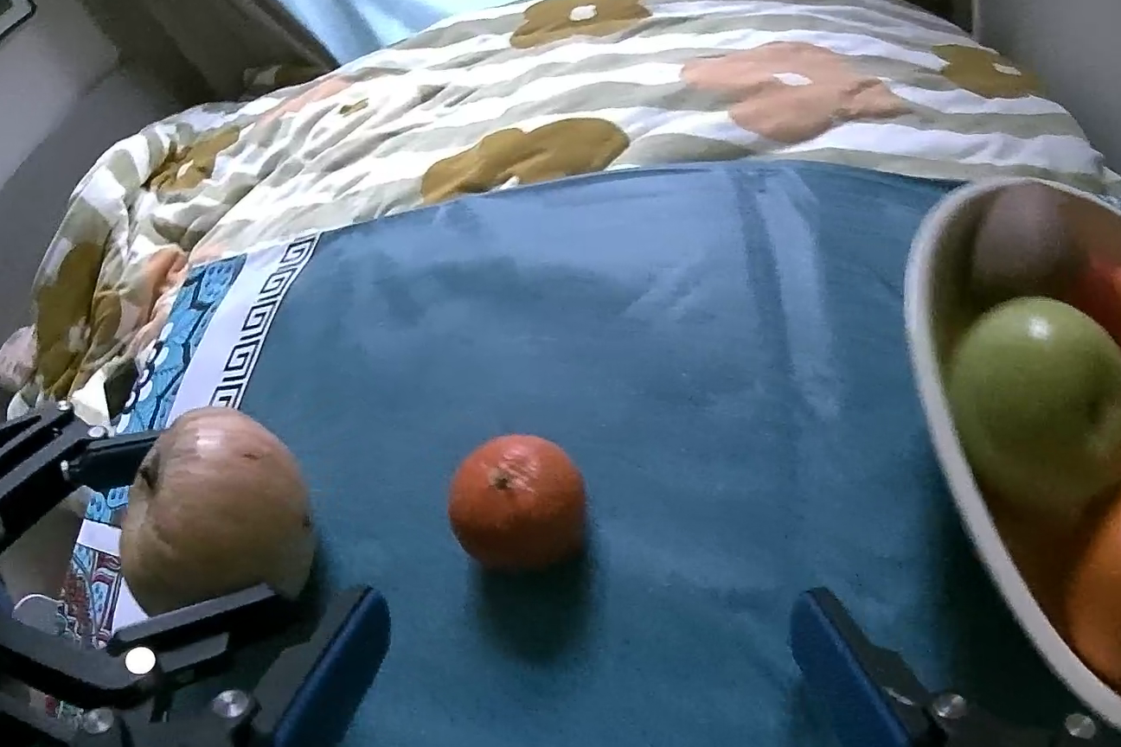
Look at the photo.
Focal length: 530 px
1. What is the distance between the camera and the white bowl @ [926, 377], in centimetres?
10.9 centimetres.
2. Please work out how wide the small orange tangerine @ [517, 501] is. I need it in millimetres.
35 millimetres.
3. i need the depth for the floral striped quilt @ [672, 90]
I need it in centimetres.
55.0 centimetres.
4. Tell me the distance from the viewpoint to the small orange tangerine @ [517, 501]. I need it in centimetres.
12.6 centimetres.
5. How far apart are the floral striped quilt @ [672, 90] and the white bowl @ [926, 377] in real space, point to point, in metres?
0.618 metres.
